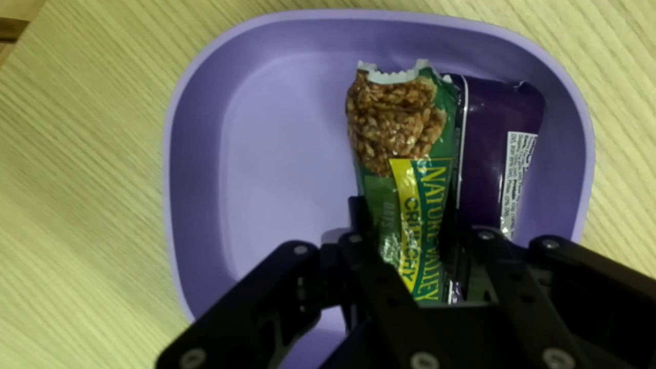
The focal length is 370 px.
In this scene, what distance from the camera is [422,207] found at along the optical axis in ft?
0.462

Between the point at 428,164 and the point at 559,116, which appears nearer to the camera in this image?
the point at 428,164

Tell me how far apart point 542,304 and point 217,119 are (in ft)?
0.522

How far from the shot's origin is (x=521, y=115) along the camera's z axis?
0.457 ft

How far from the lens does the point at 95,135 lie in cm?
19.9

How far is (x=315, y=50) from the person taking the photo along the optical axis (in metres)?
0.175

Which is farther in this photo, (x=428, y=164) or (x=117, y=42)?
(x=117, y=42)

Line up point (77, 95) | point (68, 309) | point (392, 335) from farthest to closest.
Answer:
point (68, 309) > point (77, 95) > point (392, 335)

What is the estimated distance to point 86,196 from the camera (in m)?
0.210

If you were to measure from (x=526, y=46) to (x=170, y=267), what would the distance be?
0.214 metres

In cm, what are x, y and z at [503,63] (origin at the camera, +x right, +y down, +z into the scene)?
(7.5, -5.1, 16.3)

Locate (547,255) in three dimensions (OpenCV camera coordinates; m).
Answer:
(0.068, 0.024, 0.118)

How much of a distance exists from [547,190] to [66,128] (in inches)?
9.87

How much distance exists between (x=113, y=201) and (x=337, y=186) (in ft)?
0.417

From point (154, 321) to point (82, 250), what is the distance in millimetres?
60

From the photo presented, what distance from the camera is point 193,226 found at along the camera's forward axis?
20.1 cm

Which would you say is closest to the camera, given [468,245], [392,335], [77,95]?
[392,335]

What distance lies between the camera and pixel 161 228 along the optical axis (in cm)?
21.3

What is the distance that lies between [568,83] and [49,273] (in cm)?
29.7

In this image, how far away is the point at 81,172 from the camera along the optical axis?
20.6 centimetres

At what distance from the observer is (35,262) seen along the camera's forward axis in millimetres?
227

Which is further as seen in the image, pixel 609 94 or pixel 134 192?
pixel 134 192

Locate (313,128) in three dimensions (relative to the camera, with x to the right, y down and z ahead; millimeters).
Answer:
(-9, -26, 187)
